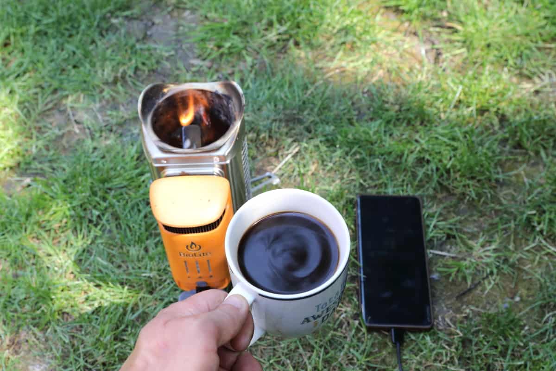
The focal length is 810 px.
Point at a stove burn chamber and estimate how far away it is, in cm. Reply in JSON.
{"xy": [205, 156], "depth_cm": 73.0}
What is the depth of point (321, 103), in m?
0.988
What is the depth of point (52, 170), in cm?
95.2
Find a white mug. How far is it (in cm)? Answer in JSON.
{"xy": [292, 304], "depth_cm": 64.1}
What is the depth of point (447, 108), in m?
0.986
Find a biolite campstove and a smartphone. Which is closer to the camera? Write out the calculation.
Biolite campstove: pixel (196, 173), depth ≈ 73.8 cm
Smartphone: pixel (392, 262), depth ≈ 84.7 cm
Depths: 73.8 < 84.7
Answer: biolite campstove
